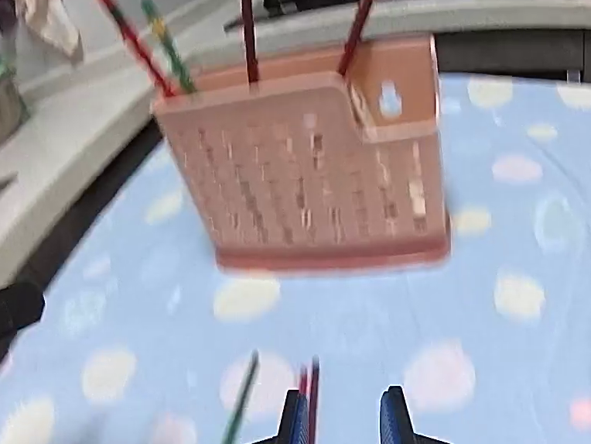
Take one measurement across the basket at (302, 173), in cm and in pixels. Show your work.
True span ≈ 15.7 cm
Edge pixels: (290, 53), (316, 270)
Span in the image = √((316 - 290)² + (270 - 53)²) = 219 px
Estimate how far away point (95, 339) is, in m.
0.352
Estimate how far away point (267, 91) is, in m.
0.258
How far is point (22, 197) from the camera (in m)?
0.465
